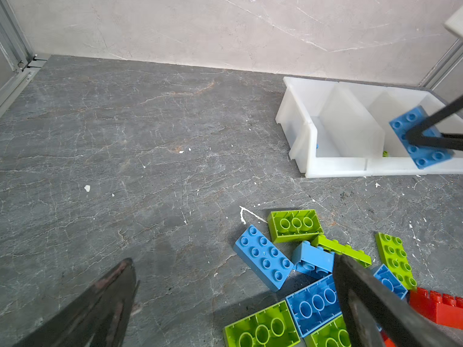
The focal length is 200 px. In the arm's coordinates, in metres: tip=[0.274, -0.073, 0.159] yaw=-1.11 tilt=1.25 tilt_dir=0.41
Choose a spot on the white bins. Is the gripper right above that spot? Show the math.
White bins: at (339, 168)
Going straight down, the gripper lands at: (212, 324)
Gap right in the image: about 0.180 m
Gap up in the image: about 0.179 m
Image right, in the arm's axes = (cos(yaw), sin(yaw)) = (cos(-1.11), sin(-1.11)) = (0.445, -0.896)
Image up, in the arm's axes = (-sin(yaw), cos(yaw)) = (0.896, 0.445)
Move = gap right * image right + gap up * image up = 0.180 * (0.445, -0.896) + 0.179 * (0.896, 0.445) = (0.240, -0.082) m
New position = tip + move = (0.274, -0.073) + (0.240, -0.082) = (0.514, -0.155) m
Length of the move = sqrt(0.240^2 + (-0.082)^2) = 0.254 m
Lined up (within 0.02 m)? 0.254 >= 0.02, so no
